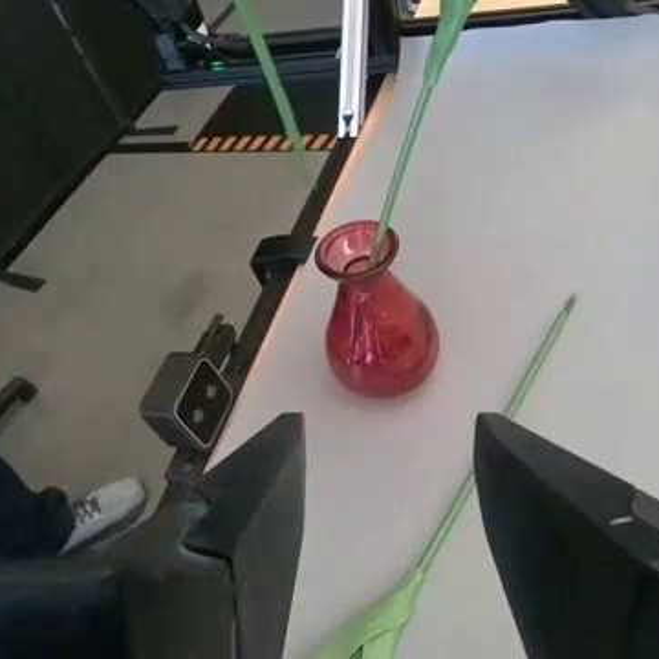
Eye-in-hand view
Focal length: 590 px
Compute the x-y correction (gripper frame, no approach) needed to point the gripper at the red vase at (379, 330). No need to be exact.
1 centimetre right / 6 centimetres down
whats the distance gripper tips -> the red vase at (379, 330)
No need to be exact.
22 centimetres
